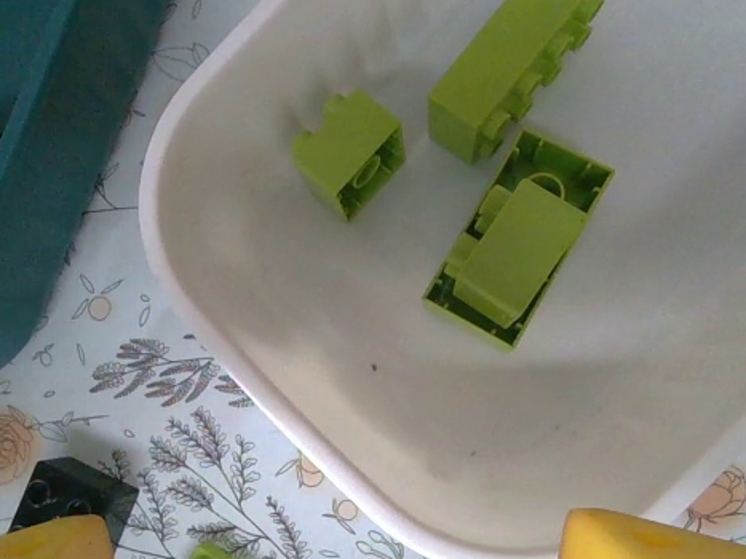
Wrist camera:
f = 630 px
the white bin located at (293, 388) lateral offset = 1.0 centimetres left
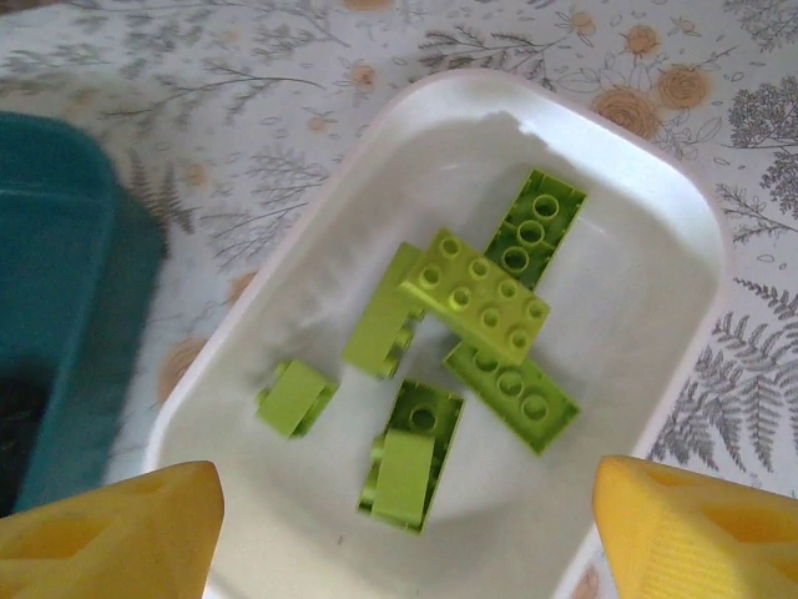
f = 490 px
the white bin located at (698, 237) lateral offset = 12.7 centimetres right
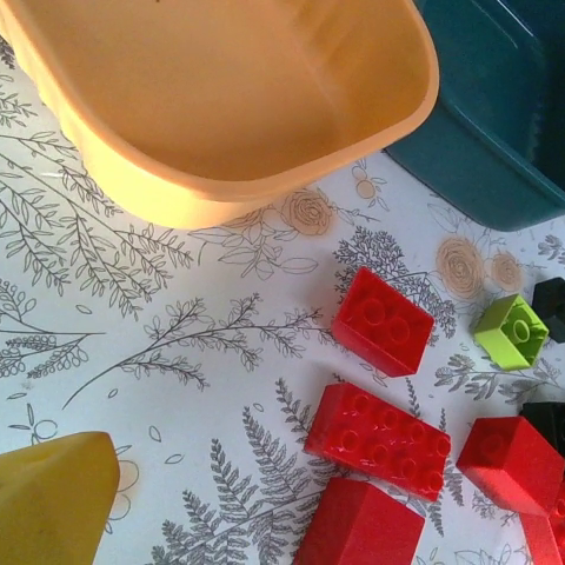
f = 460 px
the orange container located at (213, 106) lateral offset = 6.1 centimetres left
